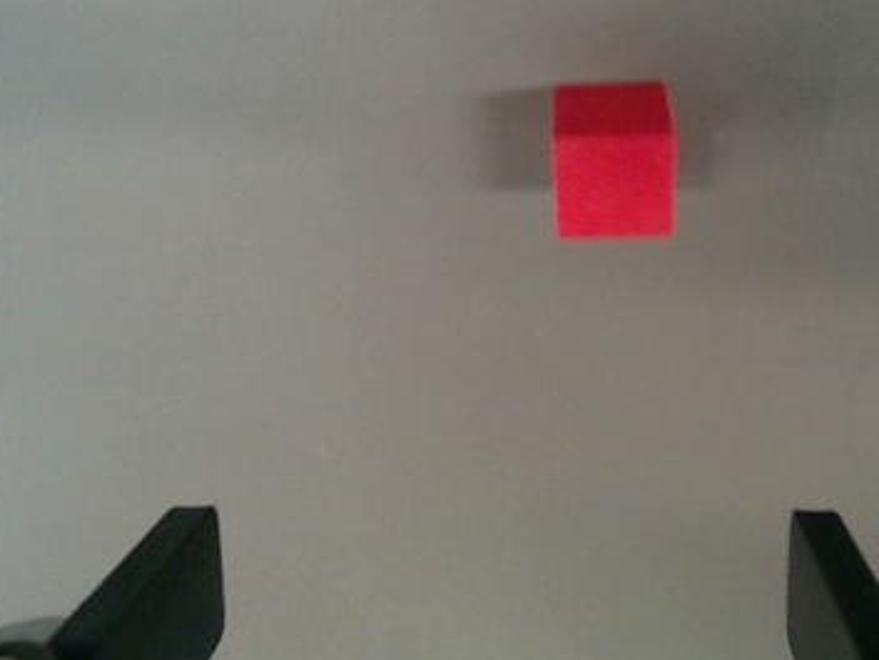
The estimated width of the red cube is 3cm.
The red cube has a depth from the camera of 27cm.
